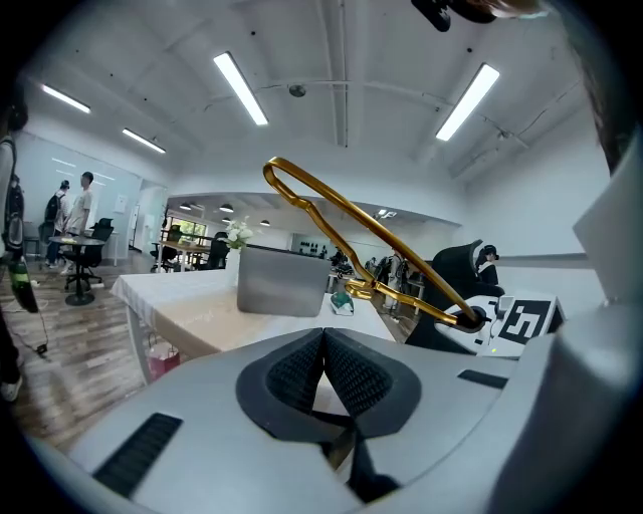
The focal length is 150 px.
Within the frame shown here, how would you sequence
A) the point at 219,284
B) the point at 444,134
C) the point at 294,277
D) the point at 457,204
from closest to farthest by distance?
the point at 294,277 → the point at 219,284 → the point at 444,134 → the point at 457,204

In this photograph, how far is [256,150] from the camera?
339.7 centimetres

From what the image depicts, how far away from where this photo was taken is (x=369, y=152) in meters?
3.163

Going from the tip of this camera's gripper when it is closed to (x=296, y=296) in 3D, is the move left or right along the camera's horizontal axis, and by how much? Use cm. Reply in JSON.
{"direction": "left", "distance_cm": 12.3}

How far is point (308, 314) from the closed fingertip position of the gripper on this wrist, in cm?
62.4

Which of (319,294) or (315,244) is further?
(315,244)

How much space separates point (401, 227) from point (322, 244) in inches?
134.31

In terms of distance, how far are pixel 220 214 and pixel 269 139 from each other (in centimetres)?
404.0

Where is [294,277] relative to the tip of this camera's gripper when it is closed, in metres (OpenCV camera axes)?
(-0.127, 0.043, 0.529)

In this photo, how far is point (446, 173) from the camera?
2.968 m

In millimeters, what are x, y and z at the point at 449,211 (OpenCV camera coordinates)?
(3105, -1078, 3014)

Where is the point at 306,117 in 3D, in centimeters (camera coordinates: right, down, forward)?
(-34.4, -300.8, 264.6)

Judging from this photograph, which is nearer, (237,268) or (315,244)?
(237,268)

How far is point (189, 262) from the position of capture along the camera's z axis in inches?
126.15

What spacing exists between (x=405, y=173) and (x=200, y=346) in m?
4.242

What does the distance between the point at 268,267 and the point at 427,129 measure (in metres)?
3.821

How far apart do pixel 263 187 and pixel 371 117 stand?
9.463 ft

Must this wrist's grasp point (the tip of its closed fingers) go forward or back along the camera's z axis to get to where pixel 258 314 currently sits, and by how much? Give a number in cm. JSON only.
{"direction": "forward", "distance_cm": 47.6}

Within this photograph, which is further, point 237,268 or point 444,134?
point 444,134

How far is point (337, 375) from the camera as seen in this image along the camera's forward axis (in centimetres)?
9.0

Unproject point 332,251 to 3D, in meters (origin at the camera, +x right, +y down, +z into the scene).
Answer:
(0.364, -0.145, 5.863)

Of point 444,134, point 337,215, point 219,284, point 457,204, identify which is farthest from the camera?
point 337,215

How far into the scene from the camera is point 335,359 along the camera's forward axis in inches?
3.73

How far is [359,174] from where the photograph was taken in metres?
3.228

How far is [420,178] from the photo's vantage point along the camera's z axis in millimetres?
3067

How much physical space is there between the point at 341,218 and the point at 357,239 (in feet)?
3.412

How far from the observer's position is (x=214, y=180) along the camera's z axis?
3.605 m
